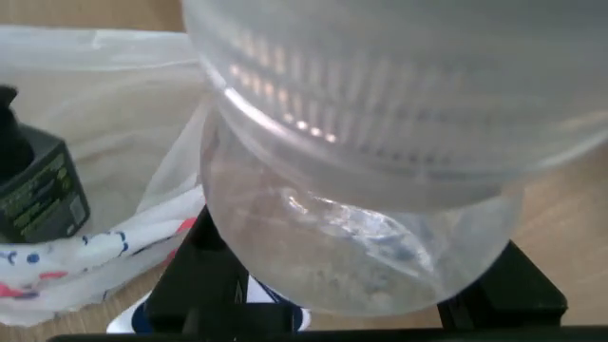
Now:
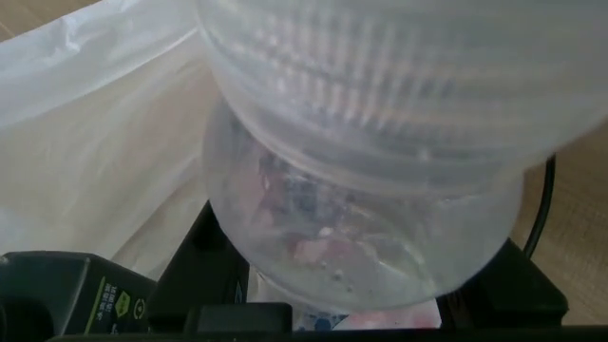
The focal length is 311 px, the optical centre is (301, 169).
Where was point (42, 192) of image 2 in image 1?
[35, 115]
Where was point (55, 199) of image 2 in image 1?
[40, 122]
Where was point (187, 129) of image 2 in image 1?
[139, 118]
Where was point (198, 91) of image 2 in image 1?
[155, 99]
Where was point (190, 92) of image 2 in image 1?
[150, 98]
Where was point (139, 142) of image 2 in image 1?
[105, 113]
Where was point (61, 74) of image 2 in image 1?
[81, 60]
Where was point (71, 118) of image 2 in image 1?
[74, 83]
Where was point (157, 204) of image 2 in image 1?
[98, 152]
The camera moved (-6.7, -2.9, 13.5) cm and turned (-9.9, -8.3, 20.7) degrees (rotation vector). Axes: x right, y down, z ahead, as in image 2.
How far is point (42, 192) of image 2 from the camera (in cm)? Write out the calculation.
Same point in image 1: (35, 115)
Lens distortion: small
With the camera's turn undone = (35, 115) rotated by (9.9, 8.3, -20.7) degrees = (90, 151)
Parallax in x = 90 − 42 = 48 px
Pixels from centre = 90 − 301 = -211 px
Depth = (focal length × move right − pixels from centre × move ahead) / parallax = (311 × (-6.7) − (-211) × 13.5) / 48 = (-2083.7 − (-2848.5)) / 48 = 764.8 / 48 = 15.9 cm
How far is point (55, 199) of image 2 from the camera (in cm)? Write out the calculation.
Same point in image 1: (40, 122)
Lens distortion: small
With the camera's turn undone = (40, 122) rotated by (9.9, 8.3, -20.7) degrees = (96, 155)
Parallax in y = 155 − 199 = -44 px
Pixels from centre = 155 − 169 = -14 px
Depth = (focal length × move down − pixels from centre × move ahead) / parallax = (311 × (-2.9) − (-14) × 13.5) / (-44) = (-901.9 − (-189)) / (-44) = -712.9 / (-44) = 16.2 cm
